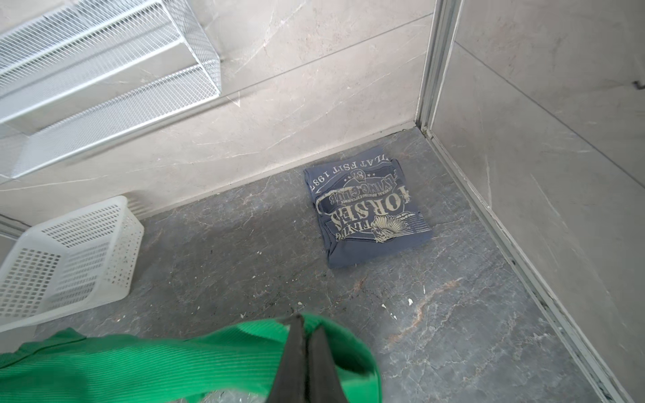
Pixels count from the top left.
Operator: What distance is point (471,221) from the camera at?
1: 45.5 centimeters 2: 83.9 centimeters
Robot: 1
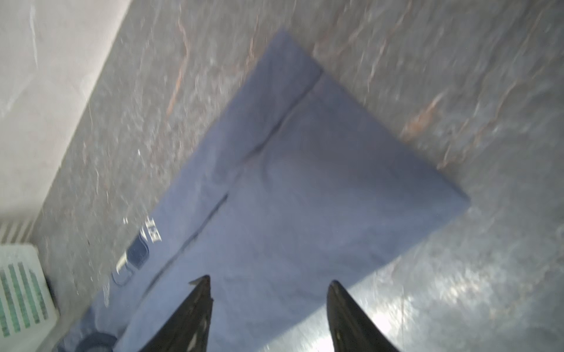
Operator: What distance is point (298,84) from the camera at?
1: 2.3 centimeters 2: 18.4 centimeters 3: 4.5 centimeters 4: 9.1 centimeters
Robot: 2
